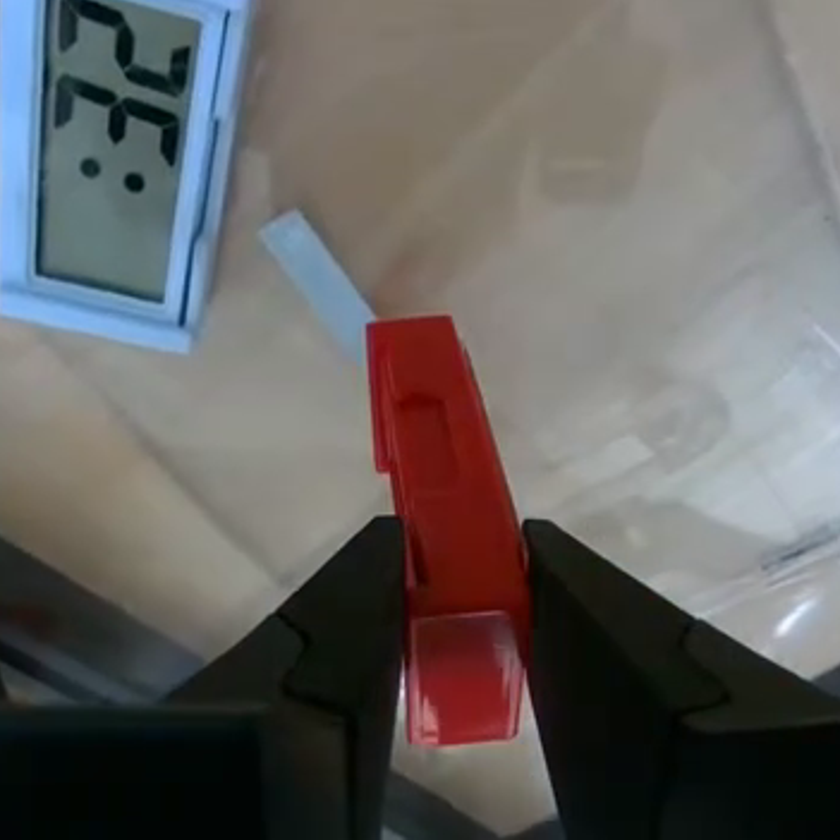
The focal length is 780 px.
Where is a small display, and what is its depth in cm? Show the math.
Pixel: (123, 49)
Edge pixels: (41, 133), (184, 151)
Apparent span = sqrt((184 - 41)^2 + (151 - 133)^2) = 144 px
Actual span: about 2.2 cm
Depth = focal length * actual span / apparent span = 780 * 2.2 / 144 = 11.9 cm
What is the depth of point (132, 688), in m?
0.194
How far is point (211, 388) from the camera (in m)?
0.164
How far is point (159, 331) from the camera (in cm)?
13.7
